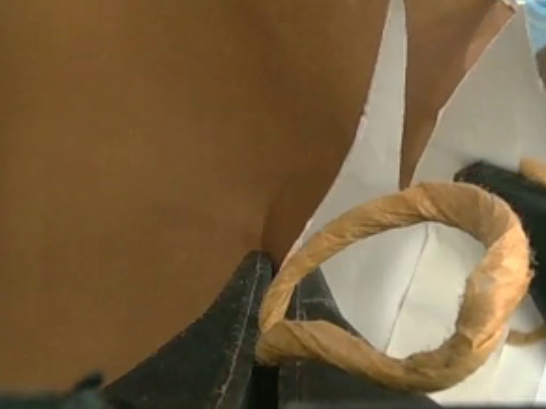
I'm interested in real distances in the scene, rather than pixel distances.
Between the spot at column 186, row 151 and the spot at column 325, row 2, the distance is 4.8 cm.
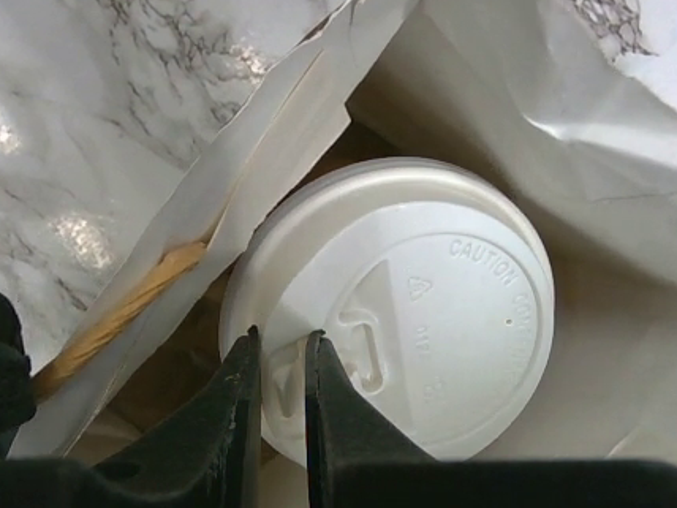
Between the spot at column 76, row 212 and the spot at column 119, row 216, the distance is 2.3 cm.
